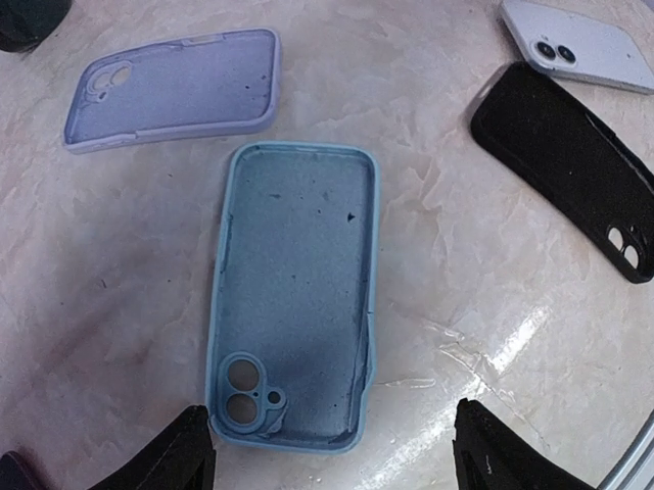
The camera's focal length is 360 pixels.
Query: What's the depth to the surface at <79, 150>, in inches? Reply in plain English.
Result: That's 7.6 in.
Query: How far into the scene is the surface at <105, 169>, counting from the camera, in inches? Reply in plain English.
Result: Approximately 7.6 in.
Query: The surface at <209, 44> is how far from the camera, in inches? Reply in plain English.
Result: Roughly 8.2 in from the viewpoint.
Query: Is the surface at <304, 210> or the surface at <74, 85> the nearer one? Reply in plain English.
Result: The surface at <304, 210> is nearer.
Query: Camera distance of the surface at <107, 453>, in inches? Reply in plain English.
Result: Around 6.3 in.
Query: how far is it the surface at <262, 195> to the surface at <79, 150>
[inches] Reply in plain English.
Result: Best guess: 5.3 in.
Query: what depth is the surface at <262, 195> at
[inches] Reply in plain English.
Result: 7.3 in or so.
